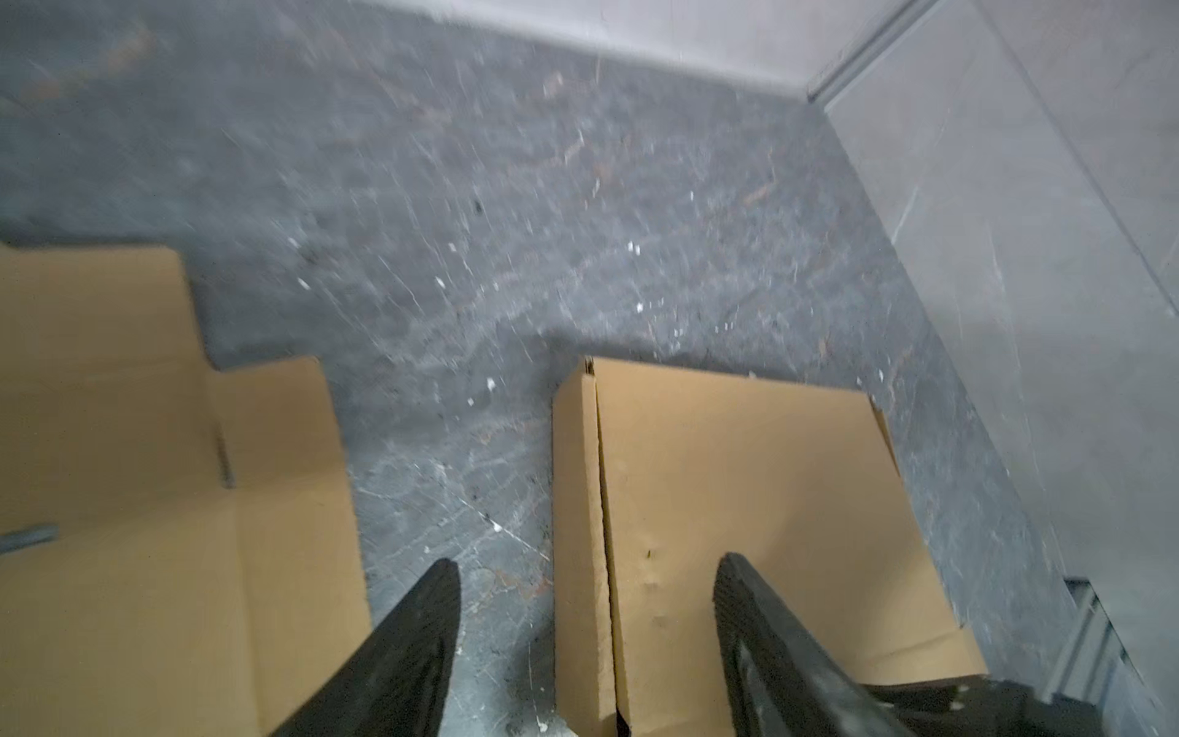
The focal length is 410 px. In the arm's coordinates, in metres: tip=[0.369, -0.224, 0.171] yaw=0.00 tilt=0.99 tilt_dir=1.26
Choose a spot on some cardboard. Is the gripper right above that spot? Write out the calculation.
Cardboard: at (702, 464)
Where the gripper would land: (461, 576)
Offset right in the picture ≈ 0.121 m
Offset up in the picture ≈ 0.054 m
Picture right, in the arm's axes = (cos(yaw), sin(yaw)) = (cos(0.00), sin(0.00)) = (1.000, 0.000)
Picture up, in the arm's axes = (-sin(yaw), cos(yaw)) = (0.000, 1.000)
Move = offset right × picture right + offset up × picture up = 0.121 × (1.000, 0.000) + 0.054 × (0.000, 1.000) = (0.121, 0.054) m
New position = tip + move = (0.369, -0.224) + (0.121, 0.054) = (0.490, -0.170) m
Length of the move = √(0.121² + 0.054²) = 0.133 m
Lined up (within 0.02 m)? 0.133 ≥ 0.02, so no
